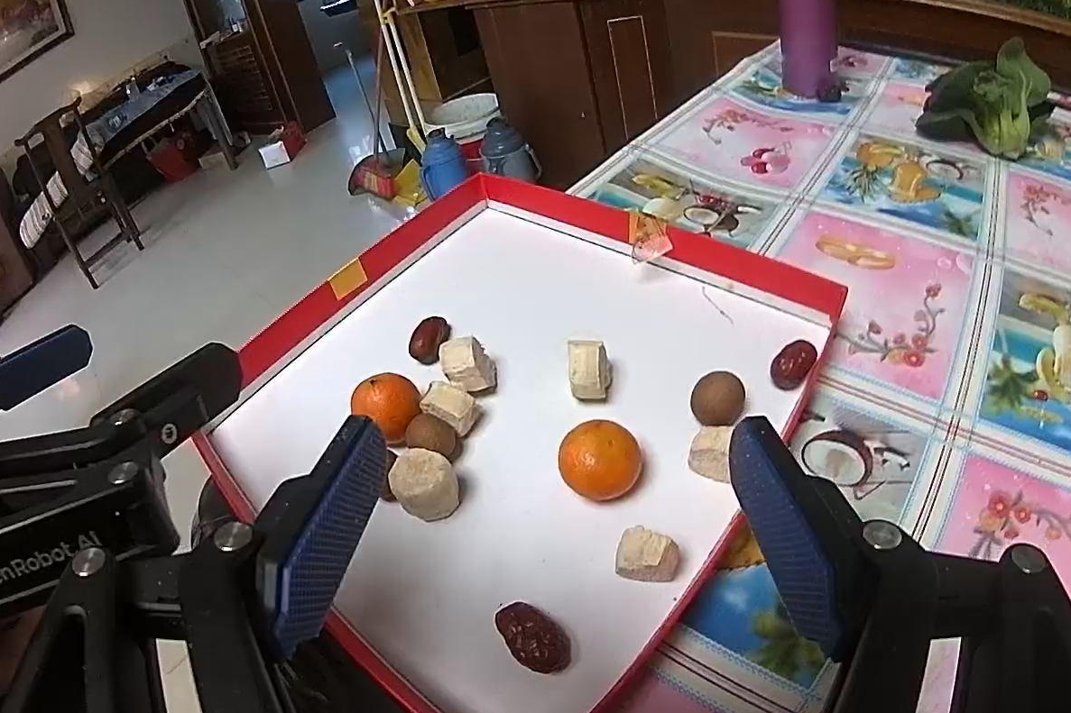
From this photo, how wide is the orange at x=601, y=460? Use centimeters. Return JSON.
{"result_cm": 3.3}

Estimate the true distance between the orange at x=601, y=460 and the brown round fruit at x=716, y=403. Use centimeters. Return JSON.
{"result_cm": 5.8}

